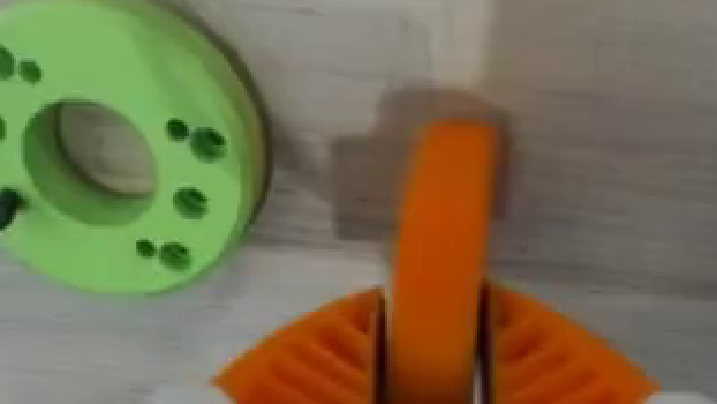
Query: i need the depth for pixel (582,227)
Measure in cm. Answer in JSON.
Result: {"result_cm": 24.9}
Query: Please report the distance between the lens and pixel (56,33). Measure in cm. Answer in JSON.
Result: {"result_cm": 22.5}
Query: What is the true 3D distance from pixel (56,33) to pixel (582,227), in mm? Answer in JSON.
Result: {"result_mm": 154}
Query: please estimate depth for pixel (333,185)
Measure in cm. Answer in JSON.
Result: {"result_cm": 25.5}
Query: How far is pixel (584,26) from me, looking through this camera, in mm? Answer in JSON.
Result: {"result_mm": 224}
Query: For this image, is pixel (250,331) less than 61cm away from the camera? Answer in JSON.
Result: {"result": true}
